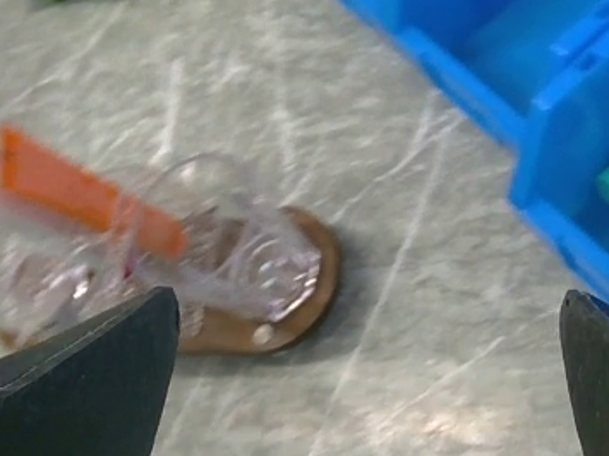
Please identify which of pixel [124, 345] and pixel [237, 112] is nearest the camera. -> Pixel [124, 345]
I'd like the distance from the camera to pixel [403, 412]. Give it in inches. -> About 15.8in
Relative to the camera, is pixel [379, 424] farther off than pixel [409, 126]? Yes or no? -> No
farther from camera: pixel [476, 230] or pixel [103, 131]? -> Pixel [103, 131]
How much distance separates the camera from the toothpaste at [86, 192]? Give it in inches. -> About 16.3in
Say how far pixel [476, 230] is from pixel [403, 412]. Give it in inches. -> About 4.8in
